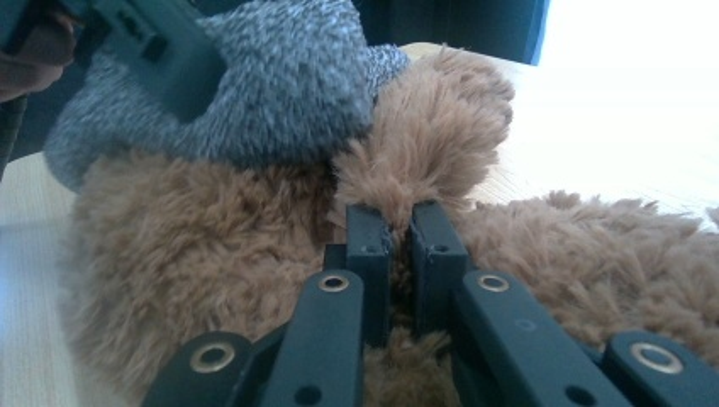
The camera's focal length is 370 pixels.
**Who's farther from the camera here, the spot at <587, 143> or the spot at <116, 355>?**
the spot at <587, 143>

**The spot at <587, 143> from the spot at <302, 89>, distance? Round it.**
33 centimetres

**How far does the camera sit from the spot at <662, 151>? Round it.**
33 centimetres

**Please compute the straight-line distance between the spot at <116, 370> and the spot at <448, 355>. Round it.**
8 centimetres

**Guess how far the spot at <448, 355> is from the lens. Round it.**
8 centimetres

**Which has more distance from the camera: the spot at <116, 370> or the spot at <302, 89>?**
the spot at <302, 89>

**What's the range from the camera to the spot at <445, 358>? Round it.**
8 centimetres

